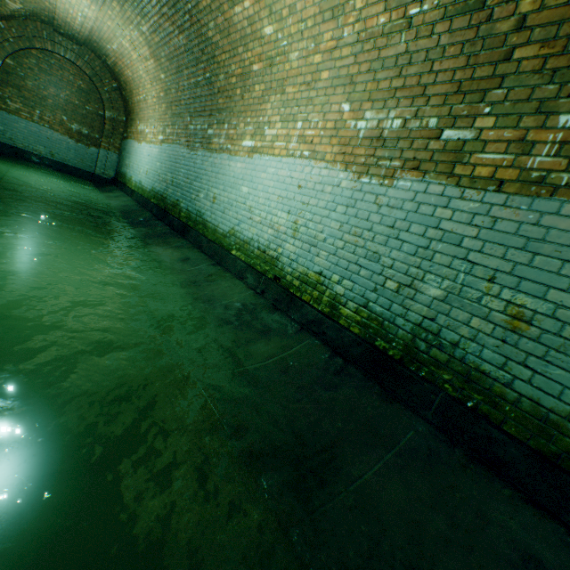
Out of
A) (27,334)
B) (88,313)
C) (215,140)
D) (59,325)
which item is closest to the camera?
(27,334)

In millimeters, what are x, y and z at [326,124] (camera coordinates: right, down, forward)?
(512, -1987, 3523)

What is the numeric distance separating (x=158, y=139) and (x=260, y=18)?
18.6 feet

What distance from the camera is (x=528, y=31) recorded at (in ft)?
6.69

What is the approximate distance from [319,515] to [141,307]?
2.78 meters

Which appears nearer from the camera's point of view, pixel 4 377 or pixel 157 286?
pixel 4 377

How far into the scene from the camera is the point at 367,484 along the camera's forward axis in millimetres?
1780

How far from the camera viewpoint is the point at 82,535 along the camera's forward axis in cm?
120

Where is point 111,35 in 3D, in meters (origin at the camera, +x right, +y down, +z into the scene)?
(-5.02, -7.25, 8.27)

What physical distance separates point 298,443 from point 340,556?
0.64m

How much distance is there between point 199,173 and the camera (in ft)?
20.1

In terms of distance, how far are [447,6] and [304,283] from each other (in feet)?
9.23

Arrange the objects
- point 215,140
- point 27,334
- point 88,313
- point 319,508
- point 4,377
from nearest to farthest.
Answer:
point 319,508, point 4,377, point 27,334, point 88,313, point 215,140

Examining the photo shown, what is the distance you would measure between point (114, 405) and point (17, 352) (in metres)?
0.84

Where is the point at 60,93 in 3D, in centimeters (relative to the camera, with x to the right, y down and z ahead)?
(-852, -724, 1080)

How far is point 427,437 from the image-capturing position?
207 centimetres

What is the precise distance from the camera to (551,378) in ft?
6.07

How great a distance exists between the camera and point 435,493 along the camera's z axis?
1.77 m

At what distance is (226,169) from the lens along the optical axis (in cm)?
529

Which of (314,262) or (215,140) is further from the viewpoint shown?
(215,140)

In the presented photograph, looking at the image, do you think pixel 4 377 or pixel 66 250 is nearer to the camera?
pixel 4 377

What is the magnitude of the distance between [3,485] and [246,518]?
1.13 metres

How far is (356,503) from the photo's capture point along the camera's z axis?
64.9 inches
